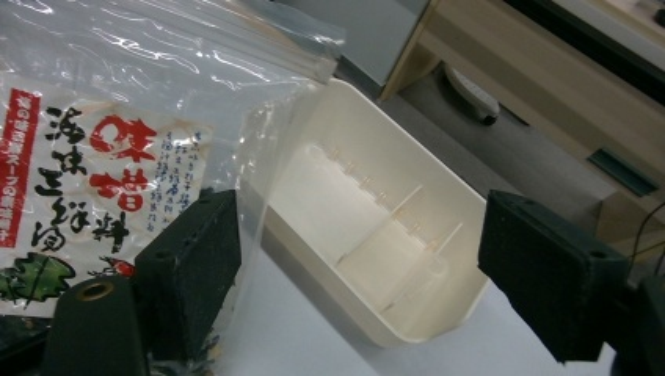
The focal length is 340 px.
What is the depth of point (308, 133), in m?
0.390
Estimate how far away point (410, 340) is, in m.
0.249
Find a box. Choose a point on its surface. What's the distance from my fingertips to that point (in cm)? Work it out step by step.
Where the fingertips would meet: pixel (358, 207), depth ~ 11.2 cm
Box: pixel (375, 215), depth ~ 37.3 cm
Forward = object depth - fingertip depth = 37.3 - 11.2 = 26.1 cm
Right of the fingertips ~ 3.9 cm
Down from the fingertips ~ 2.4 cm
Distance = sqrt(forward**2 + right**2 + down**2) = sqrt(26.1**2 + 3.9**2 + 2.4**2) = 26.5 cm
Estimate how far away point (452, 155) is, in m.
1.511
